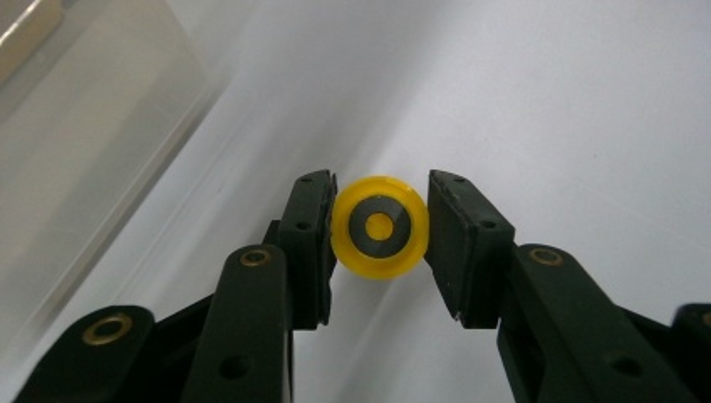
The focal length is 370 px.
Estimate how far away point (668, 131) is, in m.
0.143
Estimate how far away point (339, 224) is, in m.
0.095
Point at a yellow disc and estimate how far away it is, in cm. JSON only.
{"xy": [376, 187], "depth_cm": 9.5}
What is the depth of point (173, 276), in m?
0.130
